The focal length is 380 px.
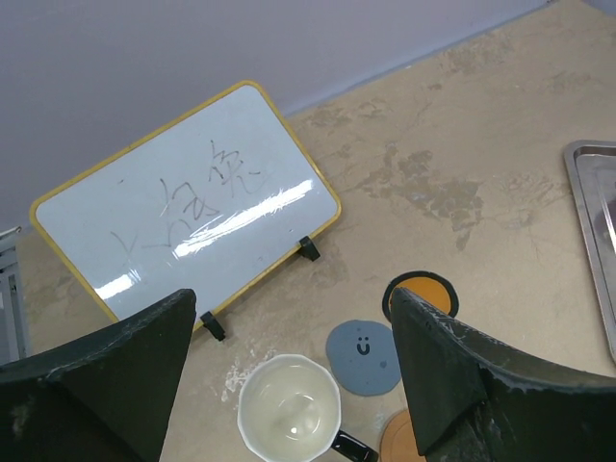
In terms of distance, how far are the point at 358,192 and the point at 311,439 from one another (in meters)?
0.321

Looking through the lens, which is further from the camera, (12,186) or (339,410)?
(12,186)

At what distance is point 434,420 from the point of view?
0.097 m

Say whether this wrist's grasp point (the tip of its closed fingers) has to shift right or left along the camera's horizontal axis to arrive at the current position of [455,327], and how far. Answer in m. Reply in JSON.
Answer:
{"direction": "right", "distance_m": 0.047}

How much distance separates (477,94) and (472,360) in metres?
0.658

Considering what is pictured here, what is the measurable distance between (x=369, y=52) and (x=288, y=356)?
54.5 centimetres

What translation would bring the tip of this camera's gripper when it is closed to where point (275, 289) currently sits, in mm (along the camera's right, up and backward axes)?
(-39, -45, -327)

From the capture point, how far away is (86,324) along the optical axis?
46.7 centimetres

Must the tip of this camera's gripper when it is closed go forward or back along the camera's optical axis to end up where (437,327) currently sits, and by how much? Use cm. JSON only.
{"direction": "back", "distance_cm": 4.8}

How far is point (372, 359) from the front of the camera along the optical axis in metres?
0.423

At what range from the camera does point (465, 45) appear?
695 millimetres

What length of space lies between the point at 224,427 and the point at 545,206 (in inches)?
19.49

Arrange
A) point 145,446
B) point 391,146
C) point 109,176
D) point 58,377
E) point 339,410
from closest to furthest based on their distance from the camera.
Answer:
point 58,377 → point 145,446 → point 339,410 → point 109,176 → point 391,146

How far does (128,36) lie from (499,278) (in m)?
0.541

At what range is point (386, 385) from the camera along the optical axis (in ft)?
1.339

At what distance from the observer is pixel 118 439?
0.288 ft

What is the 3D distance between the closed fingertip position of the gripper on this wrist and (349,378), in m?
0.302

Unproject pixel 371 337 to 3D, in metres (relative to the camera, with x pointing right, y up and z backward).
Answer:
(0.068, -0.120, -0.436)

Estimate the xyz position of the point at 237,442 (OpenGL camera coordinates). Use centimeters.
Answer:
(-8.0, -21.9, -39.1)

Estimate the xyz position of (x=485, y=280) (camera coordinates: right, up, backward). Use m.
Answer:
(0.215, -0.058, -0.463)

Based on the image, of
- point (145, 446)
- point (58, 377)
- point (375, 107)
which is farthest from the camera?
point (375, 107)

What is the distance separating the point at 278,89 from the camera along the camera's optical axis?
2.013 ft

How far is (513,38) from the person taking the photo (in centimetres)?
69.8

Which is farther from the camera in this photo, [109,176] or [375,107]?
[375,107]

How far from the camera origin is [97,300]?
0.398 metres

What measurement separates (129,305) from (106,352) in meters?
0.363

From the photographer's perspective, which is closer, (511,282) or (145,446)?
(145,446)
